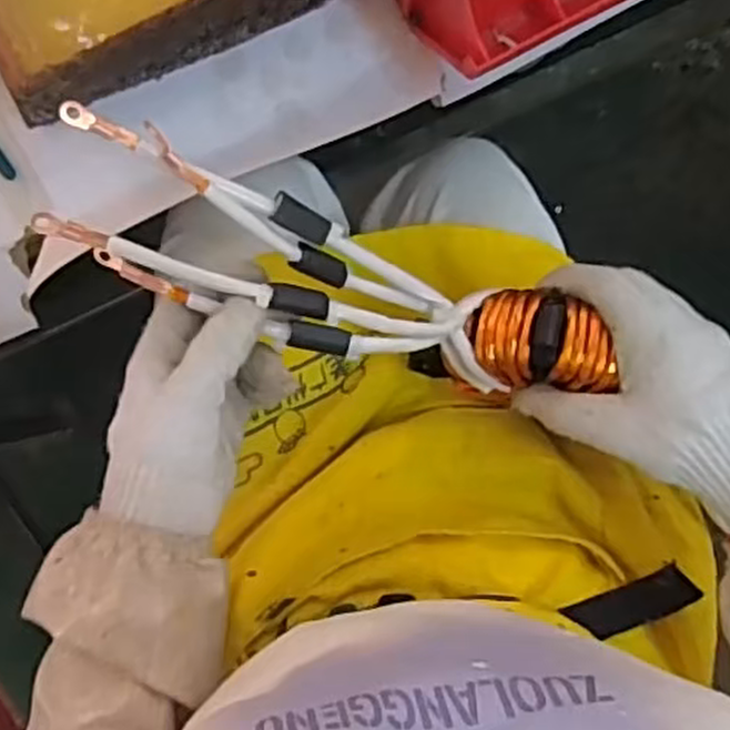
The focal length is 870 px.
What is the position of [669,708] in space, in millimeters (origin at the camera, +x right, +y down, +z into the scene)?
(93, 105, 274)

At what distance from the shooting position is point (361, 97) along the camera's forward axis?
53.5 centimetres

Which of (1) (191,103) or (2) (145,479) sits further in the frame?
(1) (191,103)

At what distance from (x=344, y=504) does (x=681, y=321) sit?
21.5 centimetres

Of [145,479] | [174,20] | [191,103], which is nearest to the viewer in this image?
[145,479]

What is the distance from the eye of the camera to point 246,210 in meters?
0.421

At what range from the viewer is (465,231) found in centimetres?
59.2

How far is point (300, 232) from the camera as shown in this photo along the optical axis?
43.6cm

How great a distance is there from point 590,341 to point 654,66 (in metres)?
1.055

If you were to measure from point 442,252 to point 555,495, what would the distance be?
0.178 meters

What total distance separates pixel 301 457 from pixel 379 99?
0.229 metres

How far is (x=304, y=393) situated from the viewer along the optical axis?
0.570 metres

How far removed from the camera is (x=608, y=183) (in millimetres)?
1386

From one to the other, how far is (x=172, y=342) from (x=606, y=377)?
0.731 ft

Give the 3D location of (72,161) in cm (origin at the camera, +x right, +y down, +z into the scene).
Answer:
(-18.8, -13.0, 54.1)

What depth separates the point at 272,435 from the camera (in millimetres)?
554

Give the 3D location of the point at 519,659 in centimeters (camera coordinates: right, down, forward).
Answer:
(5.2, 10.0, 30.0)

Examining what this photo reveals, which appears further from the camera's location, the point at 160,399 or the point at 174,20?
the point at 174,20

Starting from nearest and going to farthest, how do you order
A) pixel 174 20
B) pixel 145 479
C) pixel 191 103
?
1. pixel 145 479
2. pixel 174 20
3. pixel 191 103

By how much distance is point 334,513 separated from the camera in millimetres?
517

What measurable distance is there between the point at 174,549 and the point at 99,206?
0.836 feet

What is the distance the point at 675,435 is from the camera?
434 mm
